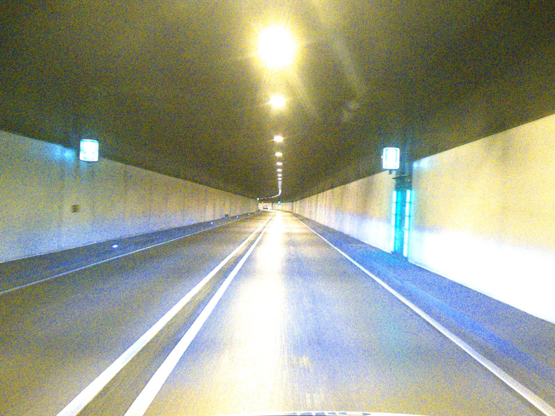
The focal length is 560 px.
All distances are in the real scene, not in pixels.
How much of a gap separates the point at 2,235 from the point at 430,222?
963 centimetres

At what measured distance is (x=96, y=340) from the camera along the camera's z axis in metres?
6.34

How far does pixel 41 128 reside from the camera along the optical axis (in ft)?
46.0

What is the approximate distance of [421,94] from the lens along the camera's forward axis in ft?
48.2

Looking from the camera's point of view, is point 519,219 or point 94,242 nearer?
point 519,219

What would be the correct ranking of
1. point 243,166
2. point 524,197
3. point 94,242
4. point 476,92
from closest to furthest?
point 524,197
point 476,92
point 94,242
point 243,166

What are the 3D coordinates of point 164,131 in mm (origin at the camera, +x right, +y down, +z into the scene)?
(-5576, -3601, 27844)

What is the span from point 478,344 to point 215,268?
26.8 ft

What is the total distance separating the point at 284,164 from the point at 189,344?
37.6 metres

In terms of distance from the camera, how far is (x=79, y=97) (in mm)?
16268

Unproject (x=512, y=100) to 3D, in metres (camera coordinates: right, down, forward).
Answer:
(3.74, -1.64, 8.78)

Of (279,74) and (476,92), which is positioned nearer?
(476,92)

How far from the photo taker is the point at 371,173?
22671 millimetres

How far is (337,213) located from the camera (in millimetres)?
35062

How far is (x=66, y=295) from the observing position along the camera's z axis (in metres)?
9.35

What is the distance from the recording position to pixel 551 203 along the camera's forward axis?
730 centimetres

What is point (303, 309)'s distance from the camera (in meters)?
8.63

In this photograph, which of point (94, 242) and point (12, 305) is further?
point (94, 242)

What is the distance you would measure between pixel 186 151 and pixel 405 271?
75.6 ft

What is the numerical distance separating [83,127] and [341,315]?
11502 mm

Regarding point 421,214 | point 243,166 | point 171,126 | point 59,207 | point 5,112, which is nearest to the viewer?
point 5,112

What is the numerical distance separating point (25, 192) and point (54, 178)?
1.63 meters

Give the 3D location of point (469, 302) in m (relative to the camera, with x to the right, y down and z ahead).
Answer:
(3.10, 1.45, 8.95)
